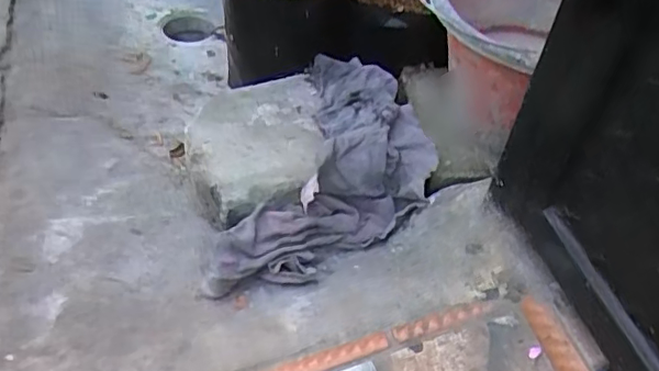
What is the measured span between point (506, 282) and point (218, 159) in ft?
1.030

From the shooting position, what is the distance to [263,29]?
0.767 meters

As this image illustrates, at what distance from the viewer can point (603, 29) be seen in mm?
378

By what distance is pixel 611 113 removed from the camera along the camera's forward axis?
39.5 centimetres

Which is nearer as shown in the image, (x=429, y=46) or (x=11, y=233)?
(x=11, y=233)

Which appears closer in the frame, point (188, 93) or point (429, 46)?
point (429, 46)

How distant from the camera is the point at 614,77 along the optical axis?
15.10 inches

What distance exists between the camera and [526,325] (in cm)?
48.7

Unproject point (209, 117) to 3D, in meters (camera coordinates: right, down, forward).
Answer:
(-0.136, -0.077, 0.698)

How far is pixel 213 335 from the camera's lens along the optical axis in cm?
55.8

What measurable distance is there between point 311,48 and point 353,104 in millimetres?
150

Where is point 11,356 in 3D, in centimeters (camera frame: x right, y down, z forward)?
(-27.9, 15.0, 54.2)

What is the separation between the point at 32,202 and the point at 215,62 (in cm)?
38.4

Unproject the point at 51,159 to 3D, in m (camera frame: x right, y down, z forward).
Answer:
(-0.327, -0.030, 0.724)

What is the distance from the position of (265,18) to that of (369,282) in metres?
0.362

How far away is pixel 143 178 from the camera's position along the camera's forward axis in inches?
28.82

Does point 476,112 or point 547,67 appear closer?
point 547,67

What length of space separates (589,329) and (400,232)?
0.222 metres

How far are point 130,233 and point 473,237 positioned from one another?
358mm

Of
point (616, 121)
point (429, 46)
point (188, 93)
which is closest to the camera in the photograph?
point (616, 121)

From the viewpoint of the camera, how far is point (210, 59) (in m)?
0.958

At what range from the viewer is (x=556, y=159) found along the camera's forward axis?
454mm

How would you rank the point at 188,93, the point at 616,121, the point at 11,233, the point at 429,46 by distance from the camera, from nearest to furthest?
the point at 616,121 < the point at 11,233 < the point at 429,46 < the point at 188,93
